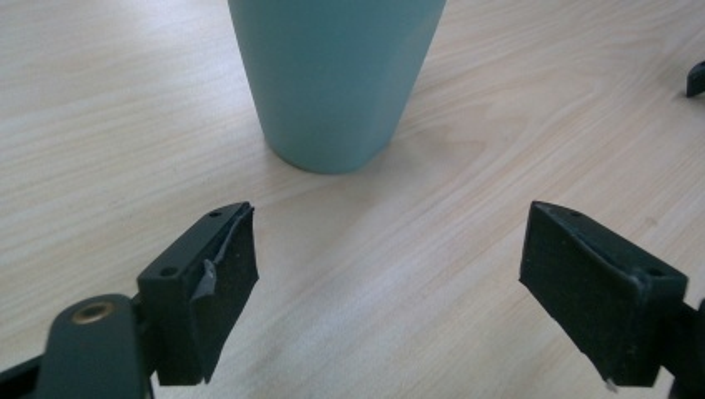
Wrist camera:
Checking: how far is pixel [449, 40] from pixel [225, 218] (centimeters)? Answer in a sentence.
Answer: Between pixel [449, 40] and pixel [225, 218], the distance is 25 cm.
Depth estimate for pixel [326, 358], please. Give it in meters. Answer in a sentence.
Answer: Pixel [326, 358] is at a depth of 0.13 m.
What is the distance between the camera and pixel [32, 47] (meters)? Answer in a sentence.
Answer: Pixel [32, 47] is at a depth of 0.21 m.
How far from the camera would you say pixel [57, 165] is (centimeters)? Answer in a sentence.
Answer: The estimated depth of pixel [57, 165] from the camera is 17 cm.
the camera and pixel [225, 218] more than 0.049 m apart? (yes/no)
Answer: Yes.
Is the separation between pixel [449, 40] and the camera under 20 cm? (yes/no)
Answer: No.
